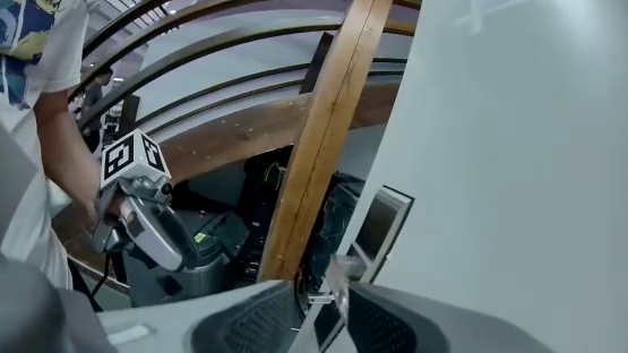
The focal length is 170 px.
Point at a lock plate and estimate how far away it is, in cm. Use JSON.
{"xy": [380, 226], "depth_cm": 21.9}
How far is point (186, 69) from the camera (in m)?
1.264
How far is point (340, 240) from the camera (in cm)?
97.8
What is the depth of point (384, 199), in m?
0.232
